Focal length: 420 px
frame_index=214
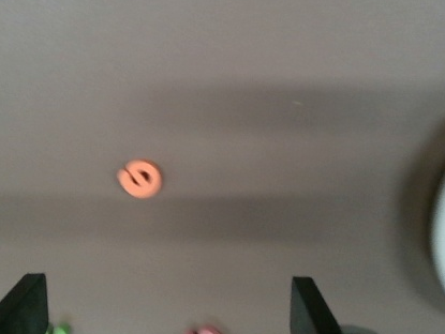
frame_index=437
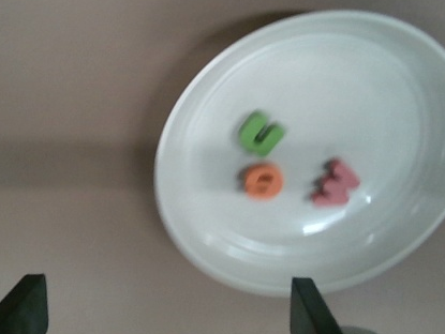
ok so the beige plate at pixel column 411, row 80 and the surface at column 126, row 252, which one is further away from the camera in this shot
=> the surface at column 126, row 252
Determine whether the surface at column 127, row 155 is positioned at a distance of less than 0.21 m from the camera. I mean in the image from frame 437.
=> nope
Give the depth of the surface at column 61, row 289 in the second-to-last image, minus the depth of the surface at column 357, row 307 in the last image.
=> -0.054 m
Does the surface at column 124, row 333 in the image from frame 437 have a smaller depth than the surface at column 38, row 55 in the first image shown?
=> nope
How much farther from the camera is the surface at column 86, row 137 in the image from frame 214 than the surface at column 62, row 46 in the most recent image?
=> 0.049 m
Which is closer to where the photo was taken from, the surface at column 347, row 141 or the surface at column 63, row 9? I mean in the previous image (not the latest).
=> the surface at column 63, row 9
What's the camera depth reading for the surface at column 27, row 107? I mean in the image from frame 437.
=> 0.241 m
